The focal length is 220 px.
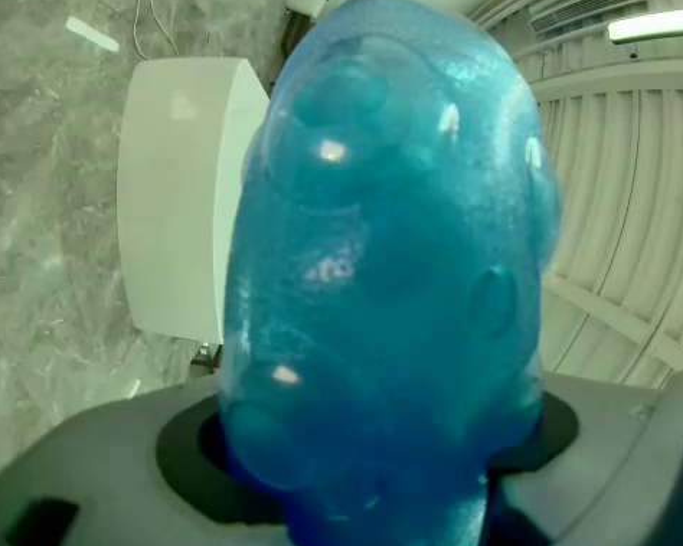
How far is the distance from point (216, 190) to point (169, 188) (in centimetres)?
25.0

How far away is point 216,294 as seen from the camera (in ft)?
4.605

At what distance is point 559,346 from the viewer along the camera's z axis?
152.0cm

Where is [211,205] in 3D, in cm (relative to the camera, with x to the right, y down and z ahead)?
(-68.2, -34.0, 103.6)

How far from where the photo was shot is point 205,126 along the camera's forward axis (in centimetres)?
85.5

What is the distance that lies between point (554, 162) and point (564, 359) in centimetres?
212.7

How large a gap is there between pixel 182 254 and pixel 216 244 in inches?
10.84

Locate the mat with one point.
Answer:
(384,281)

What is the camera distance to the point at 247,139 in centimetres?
119.2

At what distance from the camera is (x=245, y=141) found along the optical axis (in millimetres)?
1190

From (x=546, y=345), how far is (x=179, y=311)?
3084 mm

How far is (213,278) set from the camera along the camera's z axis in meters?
1.347

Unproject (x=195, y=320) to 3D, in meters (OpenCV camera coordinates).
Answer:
(-0.854, 0.281, 1.169)

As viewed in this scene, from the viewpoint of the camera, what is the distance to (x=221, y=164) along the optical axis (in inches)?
38.39

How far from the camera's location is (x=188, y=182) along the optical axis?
3.071 feet
